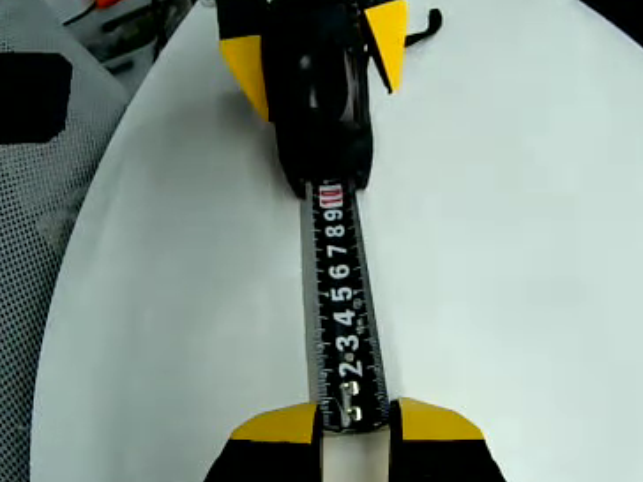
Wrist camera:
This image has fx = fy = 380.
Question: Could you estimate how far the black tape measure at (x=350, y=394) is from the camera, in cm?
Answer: I'd say 11.8 centimeters.

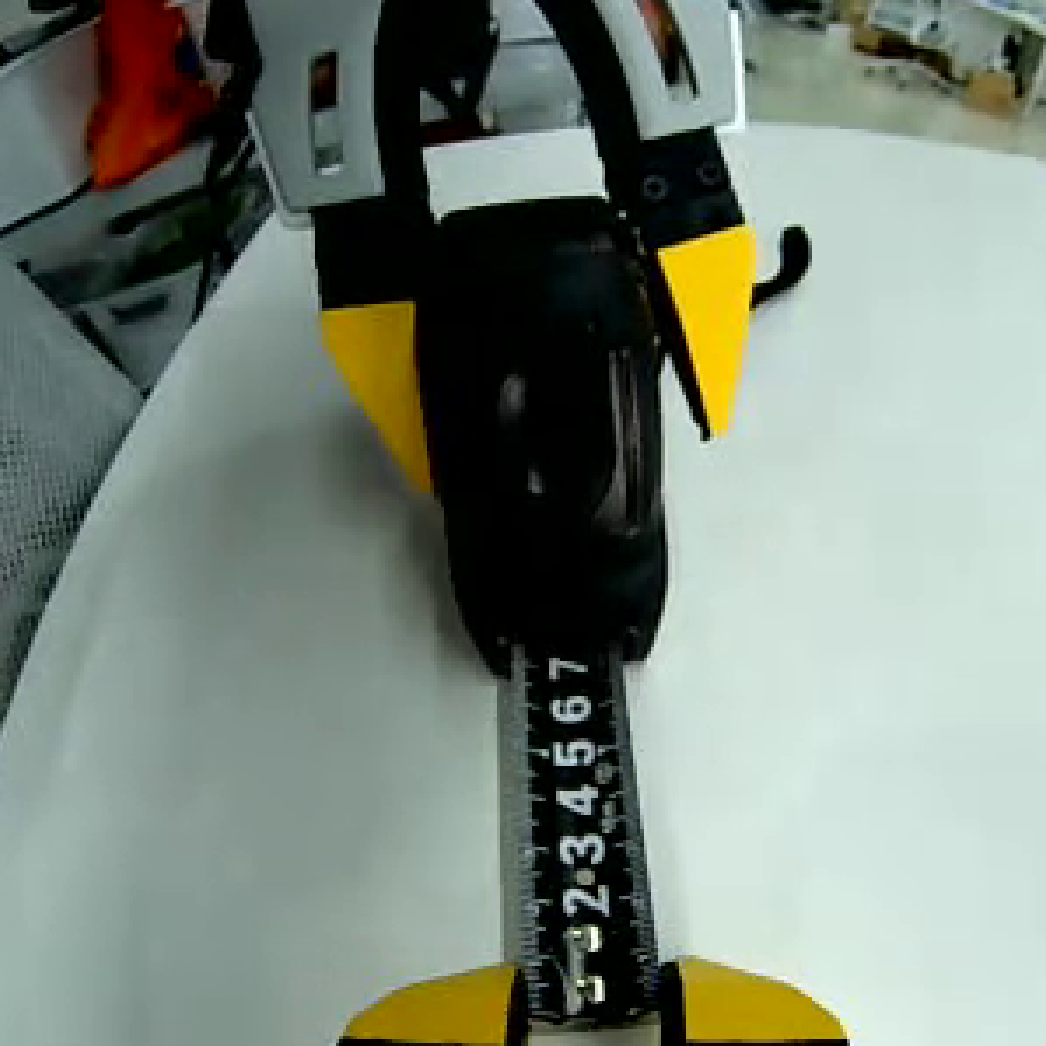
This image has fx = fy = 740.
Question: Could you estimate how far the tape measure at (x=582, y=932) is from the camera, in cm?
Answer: I'd say 12.1 centimeters.

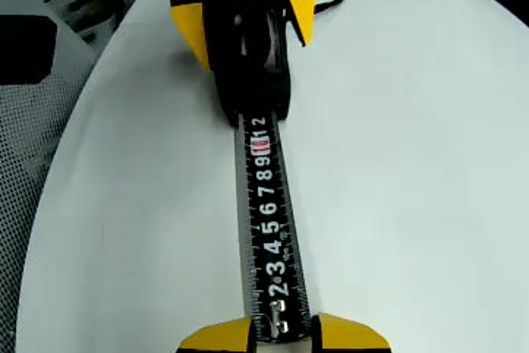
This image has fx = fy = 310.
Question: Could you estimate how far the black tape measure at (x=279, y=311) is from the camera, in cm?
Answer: I'd say 11.8 centimeters.

